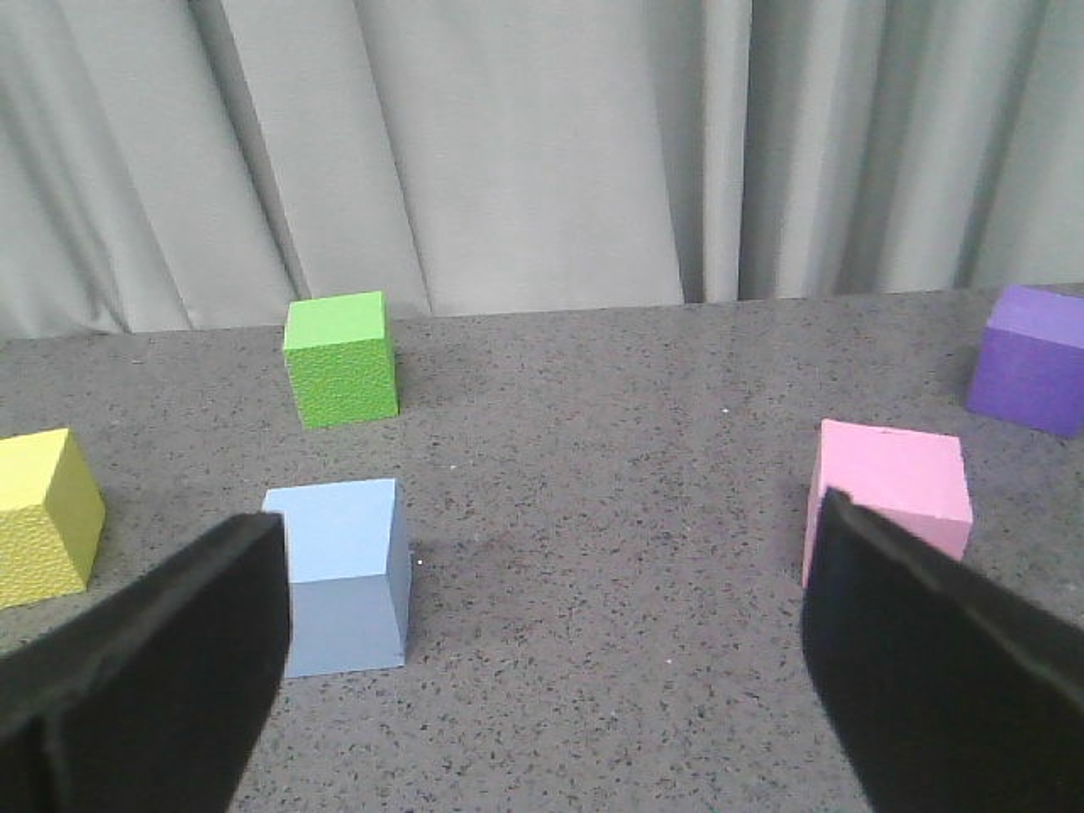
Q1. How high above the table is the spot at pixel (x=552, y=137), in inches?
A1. It's 5.2 inches up.

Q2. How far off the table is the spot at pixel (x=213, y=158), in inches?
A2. It's 5.3 inches up.

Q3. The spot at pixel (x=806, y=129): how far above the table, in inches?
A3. Its height is 4.8 inches.

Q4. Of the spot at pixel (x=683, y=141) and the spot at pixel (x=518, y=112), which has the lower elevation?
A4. The spot at pixel (x=683, y=141) is lower.

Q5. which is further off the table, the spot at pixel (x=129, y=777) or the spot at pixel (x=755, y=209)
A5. It's the spot at pixel (x=129, y=777).

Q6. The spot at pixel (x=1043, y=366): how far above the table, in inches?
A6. It's 1.7 inches up.

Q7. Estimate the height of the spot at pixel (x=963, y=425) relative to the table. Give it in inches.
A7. It's 0.0 inches up.

